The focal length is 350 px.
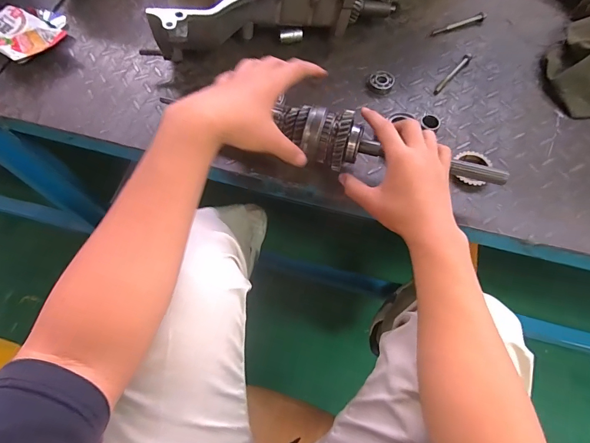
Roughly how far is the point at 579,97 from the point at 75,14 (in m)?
0.851

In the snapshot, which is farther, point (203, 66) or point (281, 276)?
point (281, 276)

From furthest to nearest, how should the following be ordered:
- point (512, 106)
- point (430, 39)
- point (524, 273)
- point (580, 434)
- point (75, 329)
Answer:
point (524, 273) > point (580, 434) > point (430, 39) > point (512, 106) > point (75, 329)

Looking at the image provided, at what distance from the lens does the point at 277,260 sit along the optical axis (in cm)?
102.7

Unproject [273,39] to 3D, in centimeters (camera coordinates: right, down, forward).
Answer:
(-3.7, -31.5, 60.1)

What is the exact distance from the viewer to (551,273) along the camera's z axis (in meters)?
1.104

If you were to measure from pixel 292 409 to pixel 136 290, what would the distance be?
44.7 cm

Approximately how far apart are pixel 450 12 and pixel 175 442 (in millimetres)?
774

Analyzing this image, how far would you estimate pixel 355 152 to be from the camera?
44.4 cm

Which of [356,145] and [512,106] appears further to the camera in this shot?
[512,106]

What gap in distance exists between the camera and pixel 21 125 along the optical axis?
537 millimetres

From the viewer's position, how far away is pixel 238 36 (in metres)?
0.585

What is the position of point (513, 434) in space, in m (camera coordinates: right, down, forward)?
(0.177, 0.172, 0.280)

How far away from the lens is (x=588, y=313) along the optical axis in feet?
3.408

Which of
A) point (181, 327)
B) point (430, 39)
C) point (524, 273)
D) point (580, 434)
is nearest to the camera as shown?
point (181, 327)

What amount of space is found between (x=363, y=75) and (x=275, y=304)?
67.7 centimetres

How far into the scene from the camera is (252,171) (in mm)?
495

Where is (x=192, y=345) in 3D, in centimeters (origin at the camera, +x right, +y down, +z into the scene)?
(-10.0, 12.1, 33.7)

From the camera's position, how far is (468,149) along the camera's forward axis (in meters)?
0.503

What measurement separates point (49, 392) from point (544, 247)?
1.818 feet

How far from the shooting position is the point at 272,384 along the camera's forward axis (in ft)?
3.110

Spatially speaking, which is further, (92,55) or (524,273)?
(524,273)

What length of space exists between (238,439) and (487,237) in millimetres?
413
